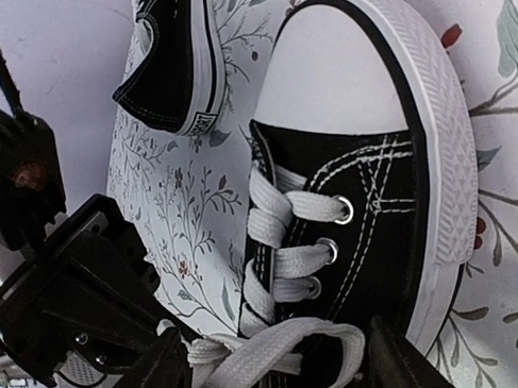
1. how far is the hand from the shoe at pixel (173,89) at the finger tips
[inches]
7.2 inches.
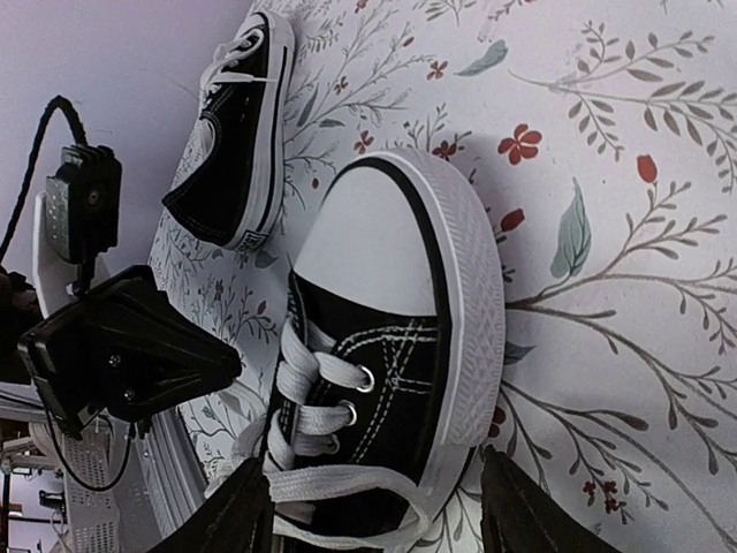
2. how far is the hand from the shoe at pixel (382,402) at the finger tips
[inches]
1.0 inches.
